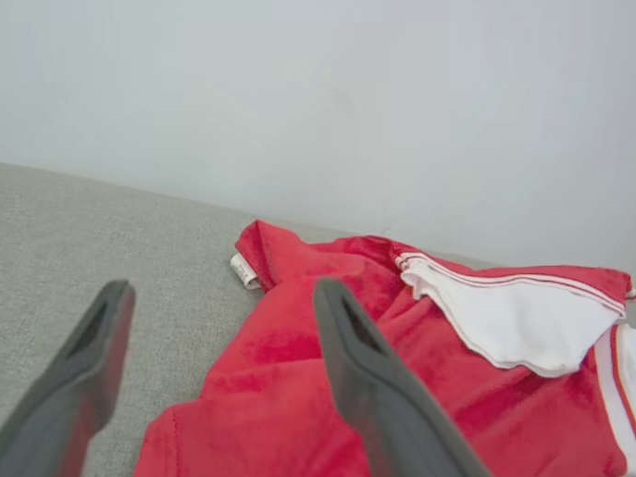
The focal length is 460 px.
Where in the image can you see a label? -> (245, 270)
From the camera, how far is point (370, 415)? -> ~77 millimeters
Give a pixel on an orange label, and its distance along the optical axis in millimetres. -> no orange label in this image
